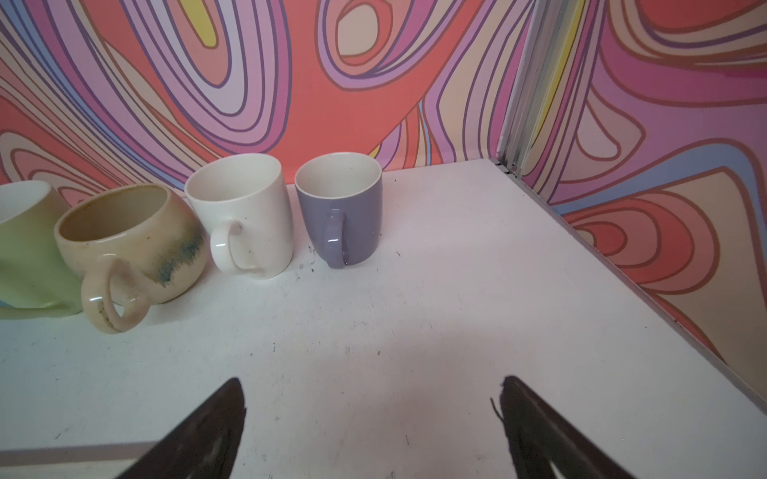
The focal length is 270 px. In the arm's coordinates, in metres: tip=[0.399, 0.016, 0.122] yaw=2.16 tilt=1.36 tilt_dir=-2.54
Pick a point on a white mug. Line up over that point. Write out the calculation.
White mug: at (245, 216)
Where the gripper would land: (375, 476)
Gap right in the picture: about -0.098 m
Gap up in the picture: about 0.141 m
Picture right, in the arm's axes = (cos(yaw), sin(yaw)) = (cos(2.16), sin(2.16)) = (-0.556, 0.831)
Picture up, in the arm's axes = (-sin(yaw), cos(yaw)) = (-0.831, -0.556)
Move = gap right * picture right + gap up * picture up = -0.098 * (-0.556, 0.831) + 0.141 * (-0.831, -0.556) = (-0.063, -0.160) m
Goal = tip + move = (0.399, 0.016) + (-0.063, -0.160) = (0.336, -0.144) m
Length of the move = sqrt((-0.063)^2 + (-0.160)^2) = 0.172 m
Lined up to begin with (within 0.02 m)? 0.172 >= 0.02, so no
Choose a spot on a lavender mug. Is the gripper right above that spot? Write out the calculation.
Lavender mug: at (340, 212)
Where the gripper would land: (375, 476)
Gap right in the picture: about -0.023 m
Gap up in the picture: about 0.158 m
Picture right, in the arm's axes = (cos(yaw), sin(yaw)) = (cos(2.16), sin(2.16)) = (-0.556, 0.831)
Picture up, in the arm's axes = (-sin(yaw), cos(yaw)) = (-0.831, -0.556)
Move = gap right * picture right + gap up * picture up = -0.023 * (-0.556, 0.831) + 0.158 * (-0.831, -0.556) = (-0.119, -0.107) m
Goal = tip + move = (0.399, 0.016) + (-0.119, -0.107) = (0.280, -0.091) m
Length of the move = sqrt((-0.119)^2 + (-0.107)^2) = 0.160 m
Lined up (within 0.02 m)? 0.160 >= 0.02, so no
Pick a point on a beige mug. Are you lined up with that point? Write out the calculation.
Beige mug: at (129, 240)
Where the gripper would land: (375, 476)
Gap right in the picture: about -0.186 m
Gap up in the picture: about 0.123 m
Picture right, in the arm's axes = (cos(yaw), sin(yaw)) = (cos(2.16), sin(2.16)) = (-0.556, 0.831)
Picture up, in the arm's axes = (-sin(yaw), cos(yaw)) = (-0.831, -0.556)
Move = gap right * picture right + gap up * picture up = -0.186 * (-0.556, 0.831) + 0.123 * (-0.831, -0.556) = (0.001, -0.223) m
Goal = tip + move = (0.399, 0.016) + (0.001, -0.223) = (0.400, -0.207) m
Length of the move = sqrt(0.001^2 + (-0.223)^2) = 0.223 m
Lined up (within 0.02 m)? 0.223 >= 0.02, so no
